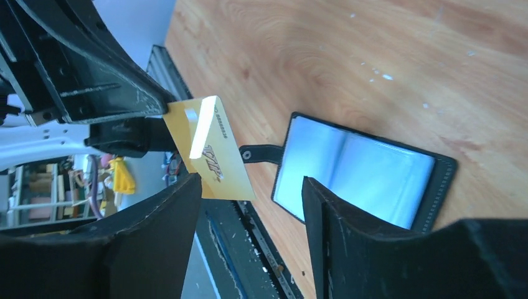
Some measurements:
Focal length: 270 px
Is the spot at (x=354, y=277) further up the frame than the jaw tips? No.
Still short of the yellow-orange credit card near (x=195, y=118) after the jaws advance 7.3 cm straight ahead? No.
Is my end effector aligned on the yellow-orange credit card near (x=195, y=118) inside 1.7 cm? No.
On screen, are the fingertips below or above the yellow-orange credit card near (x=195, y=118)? Below.
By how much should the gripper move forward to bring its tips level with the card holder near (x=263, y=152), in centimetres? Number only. 10.7
